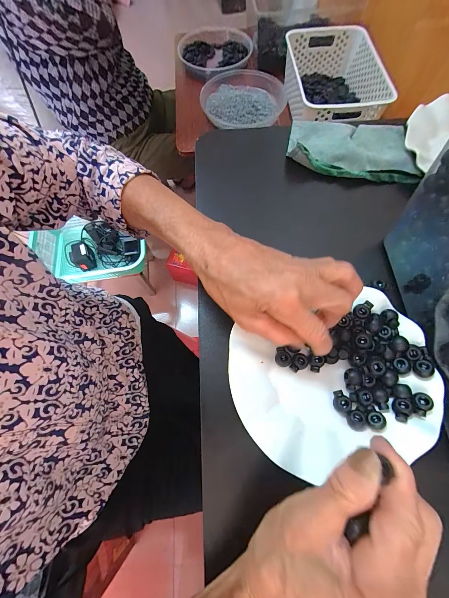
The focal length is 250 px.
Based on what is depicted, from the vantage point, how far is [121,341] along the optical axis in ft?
1.135

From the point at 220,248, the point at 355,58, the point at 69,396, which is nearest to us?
the point at 220,248

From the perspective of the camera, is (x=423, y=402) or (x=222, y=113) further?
(x=222, y=113)

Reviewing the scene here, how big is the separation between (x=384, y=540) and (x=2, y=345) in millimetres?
269

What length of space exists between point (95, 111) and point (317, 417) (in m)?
0.961

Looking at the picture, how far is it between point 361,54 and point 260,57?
10.83 inches

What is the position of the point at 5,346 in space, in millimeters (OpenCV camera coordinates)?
(-165, 36, 187)

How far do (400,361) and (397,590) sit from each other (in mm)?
161

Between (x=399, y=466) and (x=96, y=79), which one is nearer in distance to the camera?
(x=399, y=466)

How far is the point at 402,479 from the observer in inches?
5.47

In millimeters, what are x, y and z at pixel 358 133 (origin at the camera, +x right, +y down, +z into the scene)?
(186, -231, 346)

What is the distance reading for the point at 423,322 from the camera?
0.248 m

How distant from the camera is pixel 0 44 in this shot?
121.6 centimetres

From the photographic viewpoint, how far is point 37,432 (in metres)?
0.213

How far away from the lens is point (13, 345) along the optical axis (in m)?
0.193

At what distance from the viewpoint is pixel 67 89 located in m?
0.684

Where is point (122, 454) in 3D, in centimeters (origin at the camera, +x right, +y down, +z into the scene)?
(-12.9, 19.8, 31.7)

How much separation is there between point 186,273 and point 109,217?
763mm

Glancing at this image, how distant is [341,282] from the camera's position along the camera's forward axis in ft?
0.652

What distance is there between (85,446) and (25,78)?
0.941 metres

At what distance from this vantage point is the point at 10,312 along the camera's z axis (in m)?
0.207

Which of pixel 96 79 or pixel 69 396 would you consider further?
pixel 96 79

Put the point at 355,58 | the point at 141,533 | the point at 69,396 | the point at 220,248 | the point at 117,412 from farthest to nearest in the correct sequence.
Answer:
the point at 141,533
the point at 355,58
the point at 117,412
the point at 69,396
the point at 220,248
